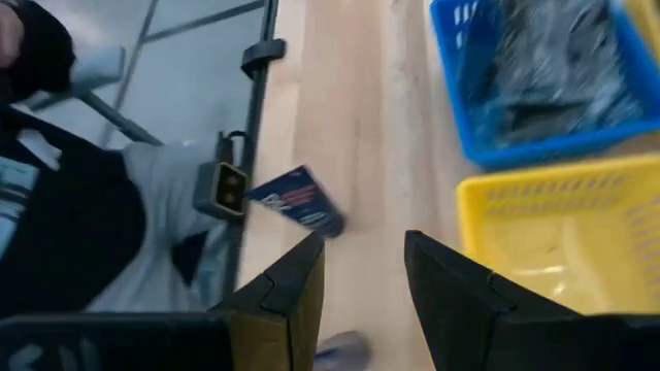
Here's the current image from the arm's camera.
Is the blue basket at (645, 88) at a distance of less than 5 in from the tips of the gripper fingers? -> no
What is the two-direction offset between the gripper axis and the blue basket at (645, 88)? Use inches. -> right by 7.0, then up by 1.7
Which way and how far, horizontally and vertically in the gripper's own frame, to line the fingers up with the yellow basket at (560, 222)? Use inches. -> right by 5.9, then down by 1.9
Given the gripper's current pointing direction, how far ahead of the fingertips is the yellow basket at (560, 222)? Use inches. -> 4.5
